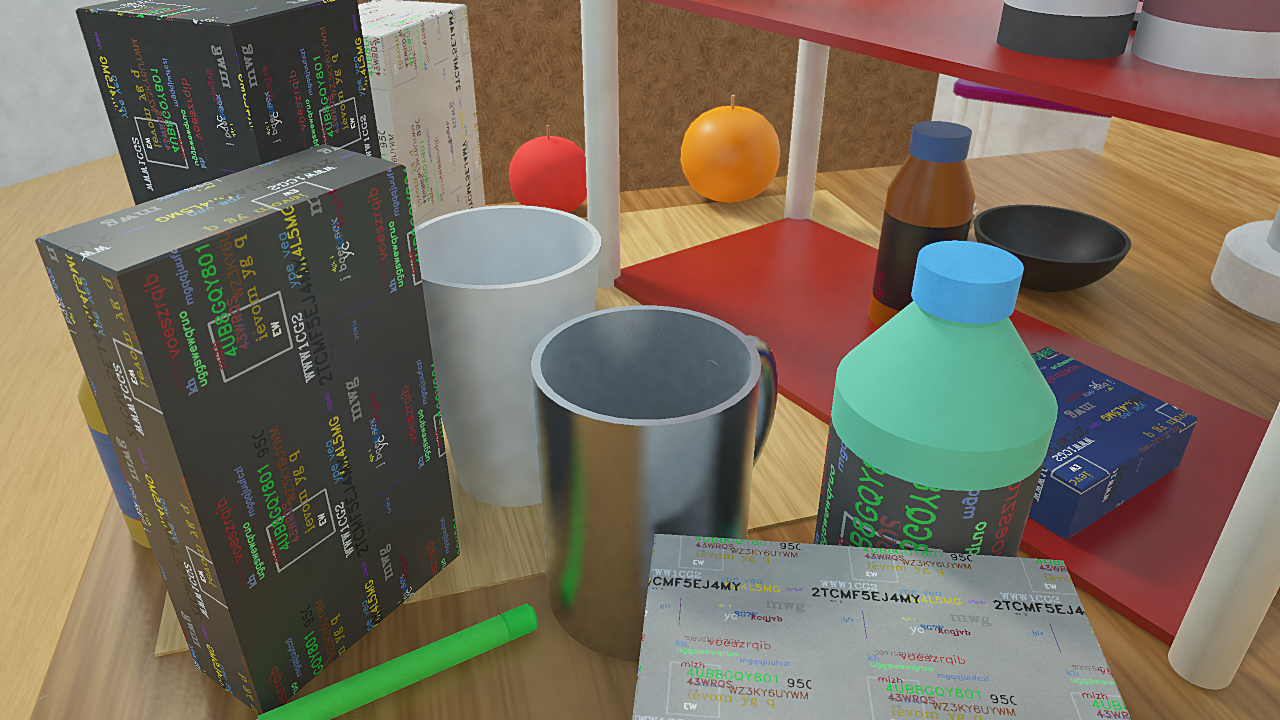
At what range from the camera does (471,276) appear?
15.75 inches

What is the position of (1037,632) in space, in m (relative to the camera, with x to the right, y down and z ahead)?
(0.111, 0.076, 0.253)

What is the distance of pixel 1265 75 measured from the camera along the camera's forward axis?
1.007 ft

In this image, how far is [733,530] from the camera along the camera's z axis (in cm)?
31.0

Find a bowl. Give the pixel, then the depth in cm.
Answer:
(1054, 242), 61.0 cm

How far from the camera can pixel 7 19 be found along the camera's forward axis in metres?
2.694

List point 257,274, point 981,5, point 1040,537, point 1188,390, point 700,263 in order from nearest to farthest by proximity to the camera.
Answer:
point 257,274, point 1040,537, point 981,5, point 1188,390, point 700,263

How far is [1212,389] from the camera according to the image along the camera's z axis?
0.478 meters

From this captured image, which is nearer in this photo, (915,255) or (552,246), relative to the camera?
(552,246)

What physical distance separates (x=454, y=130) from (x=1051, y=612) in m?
0.446

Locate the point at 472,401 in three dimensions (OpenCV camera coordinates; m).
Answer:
(-0.067, 0.017, 0.361)

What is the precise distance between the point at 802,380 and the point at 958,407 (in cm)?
20.9

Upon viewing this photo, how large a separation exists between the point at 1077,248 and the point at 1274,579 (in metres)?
0.357

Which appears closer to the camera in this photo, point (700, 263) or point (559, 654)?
point (559, 654)

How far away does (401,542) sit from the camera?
0.335 metres

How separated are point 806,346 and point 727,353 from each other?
190mm

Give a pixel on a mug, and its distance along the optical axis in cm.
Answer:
(641, 462), 27.6 cm

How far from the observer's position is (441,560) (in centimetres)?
35.9

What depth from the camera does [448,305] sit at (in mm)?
334
